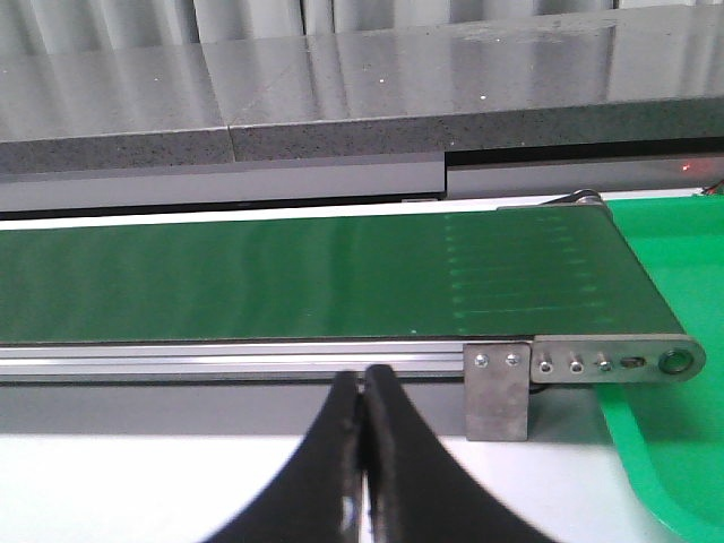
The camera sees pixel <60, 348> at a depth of 31.5 centimeters.
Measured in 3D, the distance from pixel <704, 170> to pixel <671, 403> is 34.3 centimeters.
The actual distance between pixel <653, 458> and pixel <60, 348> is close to 32.6 centimeters.
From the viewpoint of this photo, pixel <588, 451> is 30.4 centimeters away.
